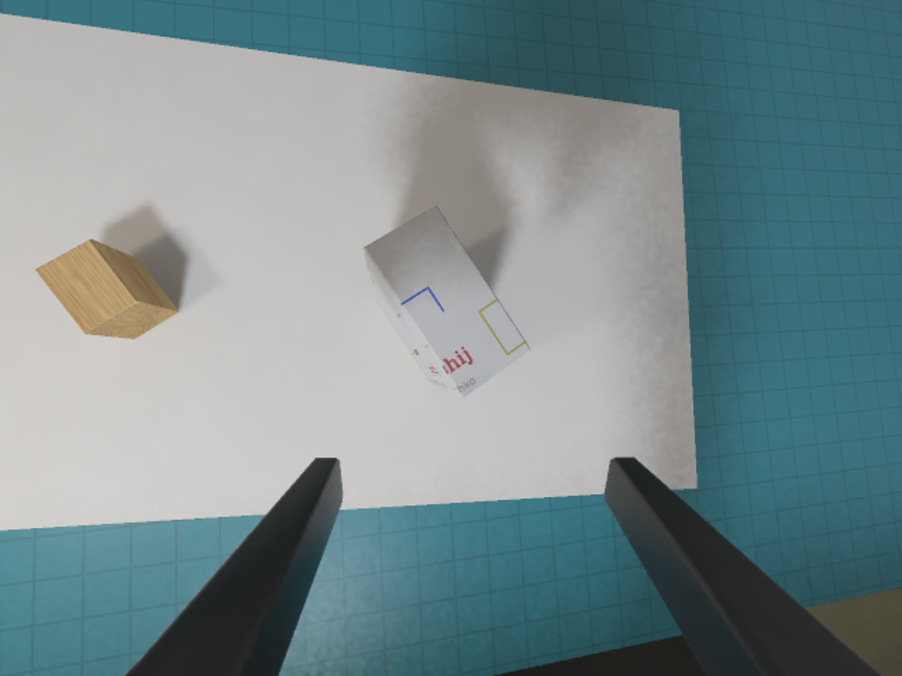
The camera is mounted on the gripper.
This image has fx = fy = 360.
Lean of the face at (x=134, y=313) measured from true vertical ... 1°
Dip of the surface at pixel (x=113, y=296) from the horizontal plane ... 0°
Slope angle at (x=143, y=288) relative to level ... 90°
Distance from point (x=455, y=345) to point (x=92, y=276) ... 0.21 m
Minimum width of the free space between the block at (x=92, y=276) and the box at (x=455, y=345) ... 0.13 m
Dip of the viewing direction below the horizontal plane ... 79°
